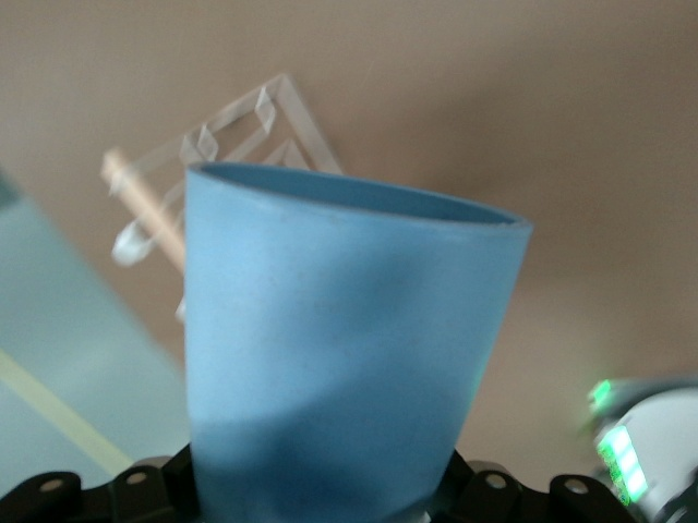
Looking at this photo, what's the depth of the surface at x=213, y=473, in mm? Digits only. 98
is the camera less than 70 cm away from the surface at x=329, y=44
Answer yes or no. Yes.
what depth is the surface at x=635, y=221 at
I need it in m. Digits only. 0.395
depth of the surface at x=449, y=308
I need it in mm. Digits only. 78
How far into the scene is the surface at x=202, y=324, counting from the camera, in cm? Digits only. 8.7
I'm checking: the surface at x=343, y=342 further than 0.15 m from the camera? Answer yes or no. No.
